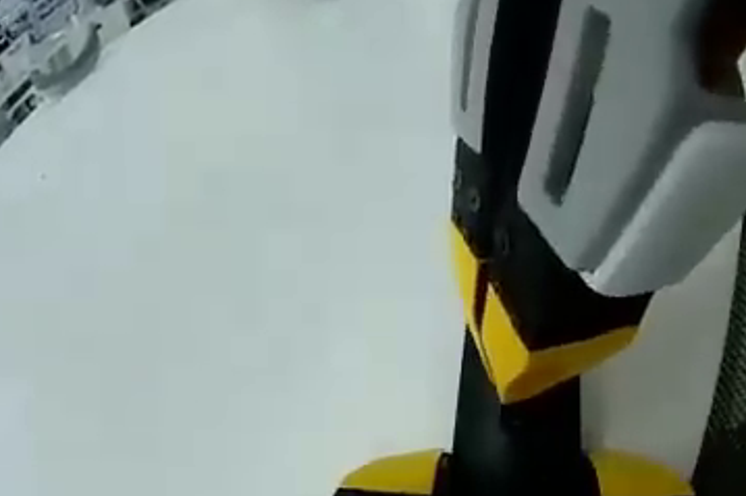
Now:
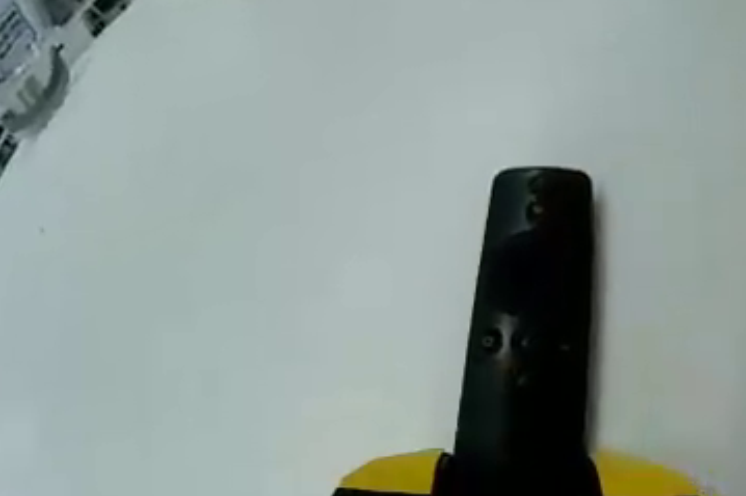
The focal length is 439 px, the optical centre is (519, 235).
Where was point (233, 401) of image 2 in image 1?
[158, 328]
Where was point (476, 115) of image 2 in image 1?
[412, 138]
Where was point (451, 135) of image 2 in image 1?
[387, 152]
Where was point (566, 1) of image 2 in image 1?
hidden
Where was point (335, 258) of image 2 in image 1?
[269, 231]
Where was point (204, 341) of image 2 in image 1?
[152, 280]
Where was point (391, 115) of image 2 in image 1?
[347, 131]
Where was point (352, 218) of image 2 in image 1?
[291, 204]
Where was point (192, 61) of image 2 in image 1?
[207, 65]
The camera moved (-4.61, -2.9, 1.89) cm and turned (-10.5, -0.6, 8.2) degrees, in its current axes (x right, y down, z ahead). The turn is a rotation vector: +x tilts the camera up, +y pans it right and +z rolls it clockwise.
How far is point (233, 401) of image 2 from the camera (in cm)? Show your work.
Match in image 1: (158, 328)
Lens distortion: too large to triangulate
Depth by eye ≈ 14.3 cm
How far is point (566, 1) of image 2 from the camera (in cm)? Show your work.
Match in image 1: hidden, so can't triangulate
Depth by eye ≈ 24.6 cm
